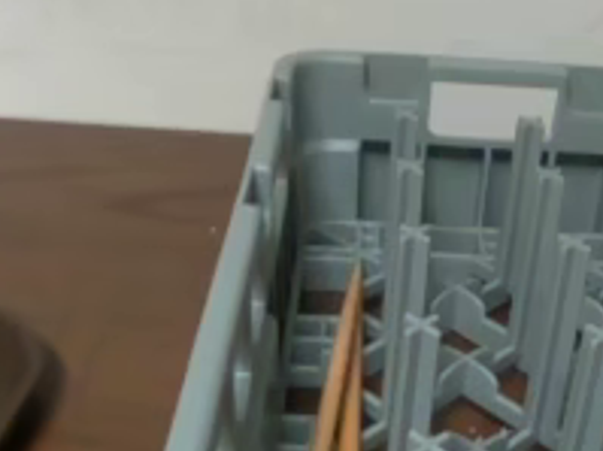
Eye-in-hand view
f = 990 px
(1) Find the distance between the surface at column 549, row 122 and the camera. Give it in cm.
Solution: about 47.0 cm
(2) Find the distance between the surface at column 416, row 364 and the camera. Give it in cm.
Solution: about 27.8 cm
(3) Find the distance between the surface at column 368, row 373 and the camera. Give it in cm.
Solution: about 39.8 cm
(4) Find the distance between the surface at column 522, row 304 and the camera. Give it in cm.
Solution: about 39.0 cm
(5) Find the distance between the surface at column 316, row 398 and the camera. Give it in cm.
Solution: about 37.8 cm
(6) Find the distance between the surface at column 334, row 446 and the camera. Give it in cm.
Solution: about 33.5 cm
